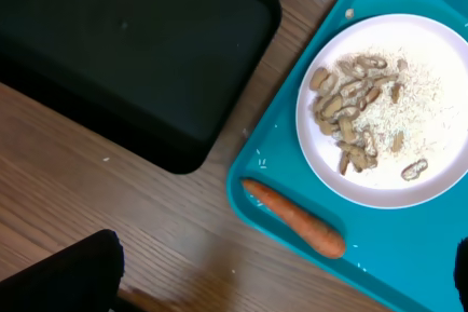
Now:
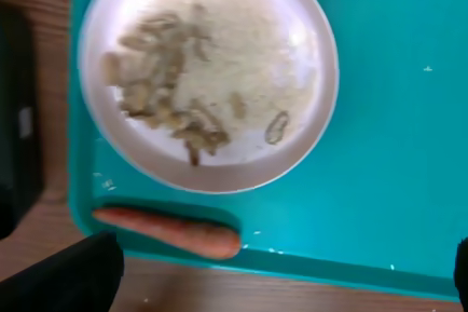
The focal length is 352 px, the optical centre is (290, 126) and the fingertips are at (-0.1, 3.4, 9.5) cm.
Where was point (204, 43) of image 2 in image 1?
[400, 89]
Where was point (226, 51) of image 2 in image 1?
[411, 100]
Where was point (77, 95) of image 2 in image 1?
[288, 88]
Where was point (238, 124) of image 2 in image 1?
[389, 155]
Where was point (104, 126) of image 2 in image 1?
[297, 118]
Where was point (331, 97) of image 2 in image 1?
[466, 165]
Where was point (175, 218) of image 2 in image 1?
[303, 210]
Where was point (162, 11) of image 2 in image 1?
[378, 55]
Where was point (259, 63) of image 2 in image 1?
[426, 117]
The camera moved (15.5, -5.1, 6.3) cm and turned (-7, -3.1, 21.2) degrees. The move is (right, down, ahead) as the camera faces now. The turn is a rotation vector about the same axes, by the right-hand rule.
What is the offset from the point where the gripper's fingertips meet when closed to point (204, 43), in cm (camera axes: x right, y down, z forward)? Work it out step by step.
Match in image 1: (400, 89)
Lens distortion: small
With the camera's turn undone = (400, 89) rotated by (7, 3.1, -21.2) degrees = (394, 2)
Disparity in x = 394 - 204 = 190 px
Pixels from centre = 394 - 290 = 104 px
Depth = (focal length * move right - pixels from centre * move ahead) / disparity = (352 * 15.5 - 104 * 6.3) / 190 = (5456 - 655.2) / 190 = 4800.8 / 190 = 25.3 cm
Right of the camera = (x - centre x) * depth / focal length = (204 - 290) * 25.3 / 352 = -6.2 cm
Down from the camera = (y - centre y) * depth / focal length = (43 - 126) * 25.3 / 352 = -6.0 cm
Offset = (right, down, depth) - fingertips = (-6.2, -6.0, 25.3) - (-0.1, 3.4, 9.5) = (-6.1, -9.4, 15.8) cm
Would the fingertips close on that exact spot? no
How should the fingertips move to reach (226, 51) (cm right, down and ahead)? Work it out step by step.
Match in image 1: (411, 100)
Lens distortion: small
With the camera's turn undone = (411, 100) rotated by (7, 3.1, -21.2) degrees = (409, 8)
Disparity in x = 409 - 226 = 183 px
Pixels from centre = 409 - 290 = 119 px
Depth = (focal length * move right - pixels from centre * move ahead) / disparity = (352 * 15.5 - 119 * 6.3) / 183 = (5456 - 749.7) / 183 = 4706.3 / 183 = 25.7 cm
Right of the camera = (x - centre x) * depth / focal length = (226 - 290) * 25.7 / 352 = -4.7 cm
Down from the camera = (y - centre y) * depth / focal length = (51 - 126) * 25.7 / 352 = -5.5 cm
Offset = (right, down, depth) - fingertips = (-4.7, -5.5, 25.7) - (-0.1, 3.4, 9.5) = (-4.6, -8.9, 16.2) cm
Would the fingertips close on that exact spot? no
